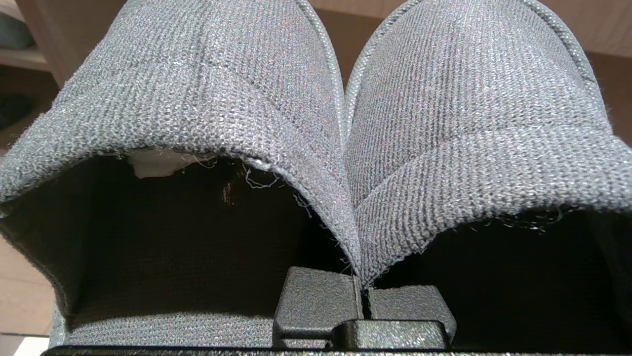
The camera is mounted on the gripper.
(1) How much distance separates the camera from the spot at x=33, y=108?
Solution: approximately 96 cm
